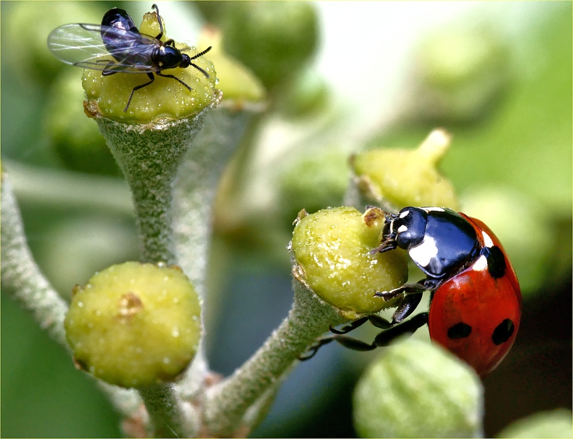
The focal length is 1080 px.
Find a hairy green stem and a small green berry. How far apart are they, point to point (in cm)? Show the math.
Hairy green stem: pixel (201, 207), depth ≈ 4.5 cm
Small green berry: pixel (134, 324), depth ≈ 3.3 cm
Gap across the image ≈ 0.4 cm
Depth gap = 4.5 − 3.3 = 1.2 cm
Total distance = √(gap across the image² + depth gap²) = √(0.4² + 1.2²) = 1.3 cm
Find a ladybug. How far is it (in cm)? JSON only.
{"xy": [452, 287], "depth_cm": 4.3}
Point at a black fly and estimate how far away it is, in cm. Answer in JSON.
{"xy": [120, 48], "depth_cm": 3.7}
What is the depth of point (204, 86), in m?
0.04
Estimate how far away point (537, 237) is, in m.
0.06
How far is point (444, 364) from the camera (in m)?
0.04
